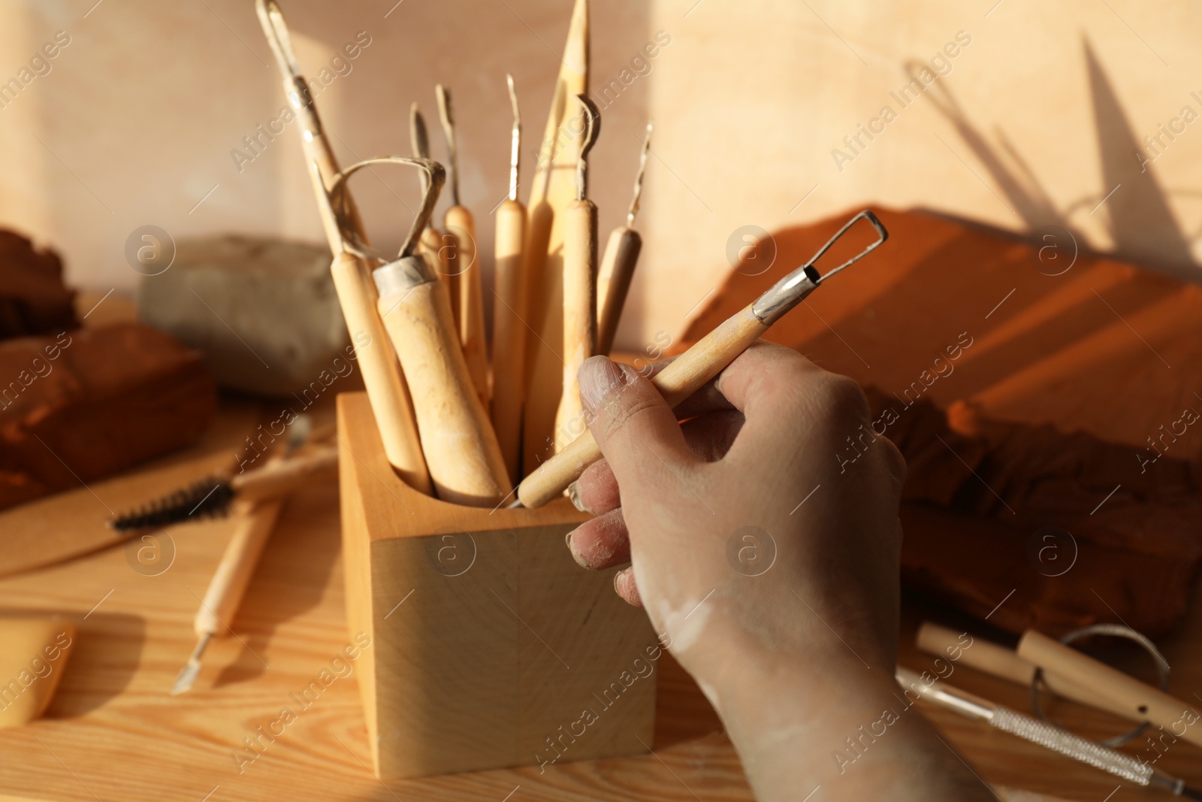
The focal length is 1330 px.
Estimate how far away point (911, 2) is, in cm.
61.7
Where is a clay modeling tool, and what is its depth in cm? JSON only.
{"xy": [508, 309], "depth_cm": 43.8}
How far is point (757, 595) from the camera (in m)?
0.34
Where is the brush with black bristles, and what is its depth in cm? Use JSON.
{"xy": [226, 492], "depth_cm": 54.4}
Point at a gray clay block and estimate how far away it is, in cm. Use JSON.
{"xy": [250, 309], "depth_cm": 63.3}
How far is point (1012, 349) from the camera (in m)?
0.59
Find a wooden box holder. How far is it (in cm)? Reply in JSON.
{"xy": [482, 627], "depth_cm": 40.1}
